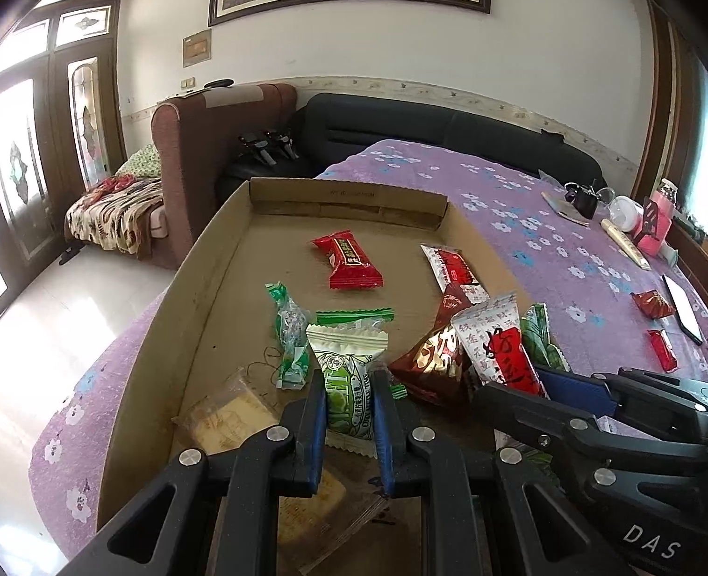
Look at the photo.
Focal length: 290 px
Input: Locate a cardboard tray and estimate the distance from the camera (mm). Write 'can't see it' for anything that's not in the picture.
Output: (x=201, y=280), 158 millimetres
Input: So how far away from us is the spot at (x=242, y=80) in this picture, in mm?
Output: 1557
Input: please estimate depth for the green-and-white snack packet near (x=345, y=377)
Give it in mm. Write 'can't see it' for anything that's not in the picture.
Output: 101
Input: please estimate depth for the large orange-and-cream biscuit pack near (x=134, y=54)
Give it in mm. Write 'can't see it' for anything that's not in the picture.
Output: can't see it
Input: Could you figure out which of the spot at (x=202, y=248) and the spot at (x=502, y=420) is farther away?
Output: spot at (x=202, y=248)
